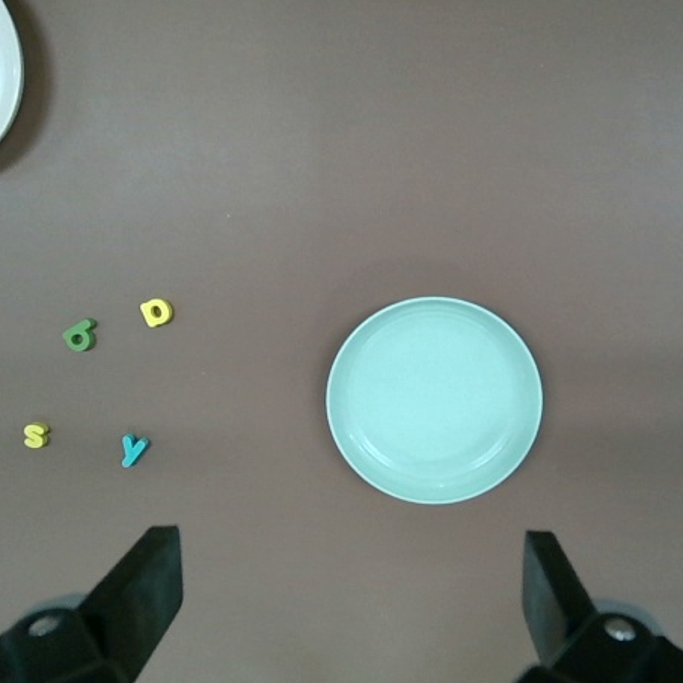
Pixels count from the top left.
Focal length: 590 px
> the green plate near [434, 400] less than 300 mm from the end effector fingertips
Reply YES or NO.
NO
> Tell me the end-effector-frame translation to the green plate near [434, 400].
52 mm to the right, 53 mm down, 393 mm forward
